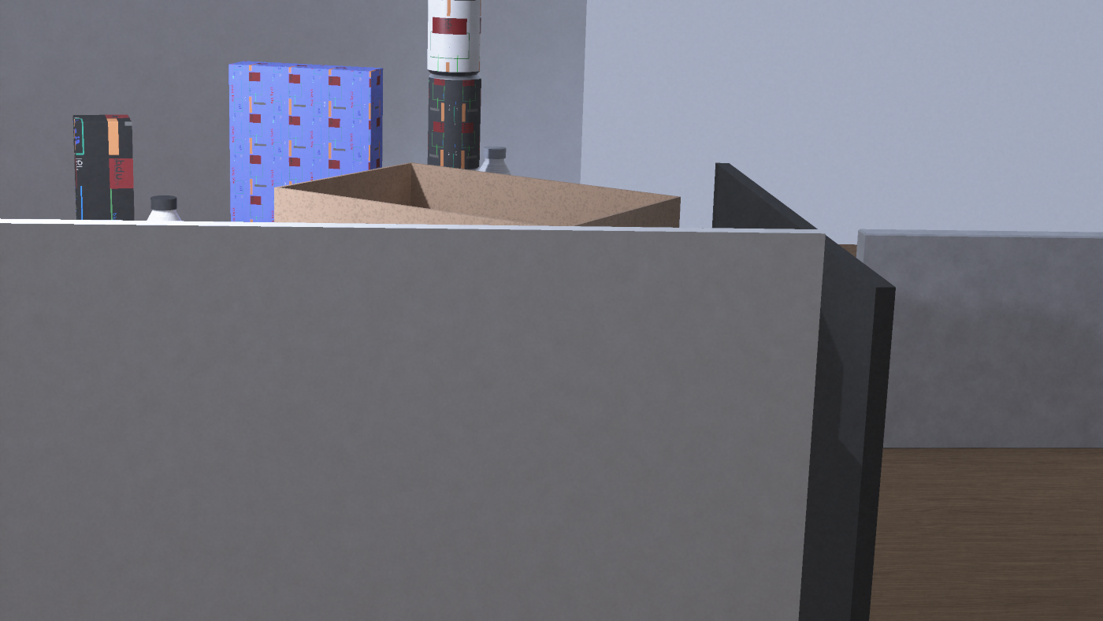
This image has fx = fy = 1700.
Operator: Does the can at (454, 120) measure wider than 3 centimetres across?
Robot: yes
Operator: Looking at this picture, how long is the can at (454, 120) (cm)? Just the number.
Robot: 11
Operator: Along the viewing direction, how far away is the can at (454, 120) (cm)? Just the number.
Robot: 212
